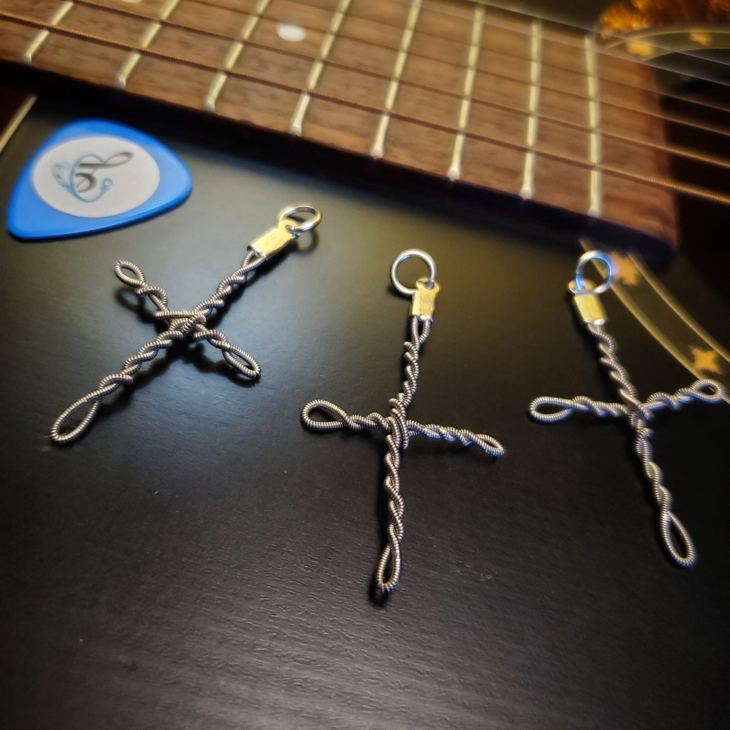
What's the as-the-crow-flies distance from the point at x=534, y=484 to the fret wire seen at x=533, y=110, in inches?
I get 2.8 in.
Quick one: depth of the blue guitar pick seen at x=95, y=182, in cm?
Looks like 15.3 cm.
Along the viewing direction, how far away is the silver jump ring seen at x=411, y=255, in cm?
The depth is 15.6 cm.
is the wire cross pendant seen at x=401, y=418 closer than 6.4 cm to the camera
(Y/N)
N
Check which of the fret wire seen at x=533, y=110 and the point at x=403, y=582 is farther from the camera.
The fret wire seen at x=533, y=110, by depth.
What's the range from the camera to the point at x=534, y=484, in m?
I'd estimate 0.138 m.
